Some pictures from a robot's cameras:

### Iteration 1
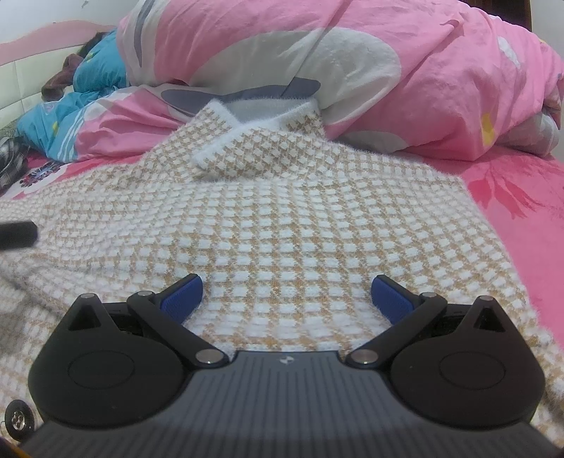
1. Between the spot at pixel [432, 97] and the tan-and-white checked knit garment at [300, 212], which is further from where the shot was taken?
the spot at pixel [432, 97]

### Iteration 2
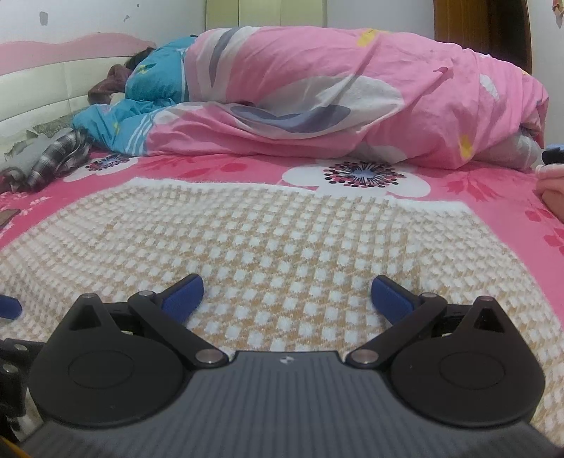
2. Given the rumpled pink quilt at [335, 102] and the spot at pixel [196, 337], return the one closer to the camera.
the spot at pixel [196, 337]
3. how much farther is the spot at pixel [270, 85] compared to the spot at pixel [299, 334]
0.334 m
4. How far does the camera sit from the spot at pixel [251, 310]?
0.125 m
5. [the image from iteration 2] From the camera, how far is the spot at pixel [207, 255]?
0.160 m
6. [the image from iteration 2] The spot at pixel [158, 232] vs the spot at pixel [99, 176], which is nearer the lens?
the spot at pixel [158, 232]
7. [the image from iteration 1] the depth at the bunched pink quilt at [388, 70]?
0.237 m
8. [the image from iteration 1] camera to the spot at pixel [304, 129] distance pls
0.290 m
